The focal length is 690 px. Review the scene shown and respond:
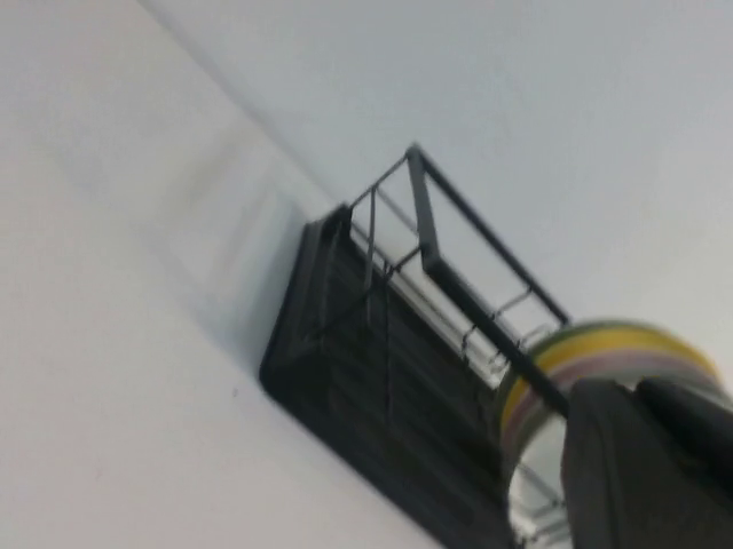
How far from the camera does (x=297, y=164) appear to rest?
769mm

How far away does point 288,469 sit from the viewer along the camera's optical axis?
0.390 metres

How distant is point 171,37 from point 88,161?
34.9 cm

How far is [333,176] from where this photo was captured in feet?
2.521

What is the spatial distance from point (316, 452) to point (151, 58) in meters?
0.467

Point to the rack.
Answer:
(368, 367)

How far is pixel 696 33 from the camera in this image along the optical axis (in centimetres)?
68.1

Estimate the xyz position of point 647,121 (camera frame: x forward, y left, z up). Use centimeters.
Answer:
(72.0, -29.6, 16.7)

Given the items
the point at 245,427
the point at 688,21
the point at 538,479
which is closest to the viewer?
the point at 245,427

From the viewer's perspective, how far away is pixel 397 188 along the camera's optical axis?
773 millimetres

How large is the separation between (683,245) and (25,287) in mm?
683

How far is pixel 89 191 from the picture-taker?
1.419ft

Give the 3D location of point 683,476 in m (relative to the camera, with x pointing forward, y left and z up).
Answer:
(0.081, -0.037, -0.022)

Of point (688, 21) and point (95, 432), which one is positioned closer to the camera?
point (95, 432)

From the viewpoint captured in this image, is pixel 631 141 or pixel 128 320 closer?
pixel 128 320

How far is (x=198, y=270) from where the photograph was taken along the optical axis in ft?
1.543

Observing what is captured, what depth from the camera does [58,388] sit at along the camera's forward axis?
30.3 centimetres

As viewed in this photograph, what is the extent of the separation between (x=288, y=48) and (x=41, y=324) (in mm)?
478

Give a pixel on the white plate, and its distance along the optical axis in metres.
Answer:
[536,463], 0.512 metres
